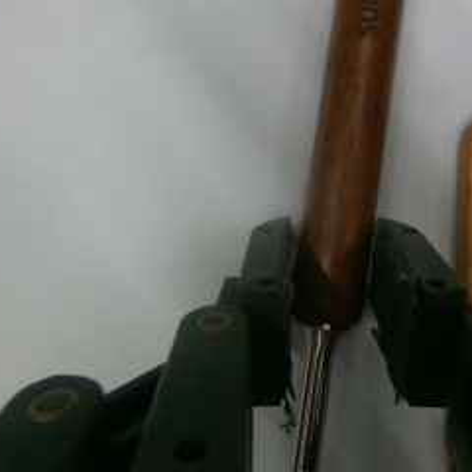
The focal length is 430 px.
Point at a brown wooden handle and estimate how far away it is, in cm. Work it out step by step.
Pixel: (339, 219)
Endpoints: (316, 157), (380, 165)
Span in the image = √((380 − 316)² + (165 − 157)²) = 64 px
Actual span ≈ 1.4 cm
Depth = focal length × actual span / span in the image = 430 × 1.4 / 64 = 9.4 cm
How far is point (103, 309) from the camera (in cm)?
10.8
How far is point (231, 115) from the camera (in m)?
0.114
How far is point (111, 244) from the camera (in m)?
0.109
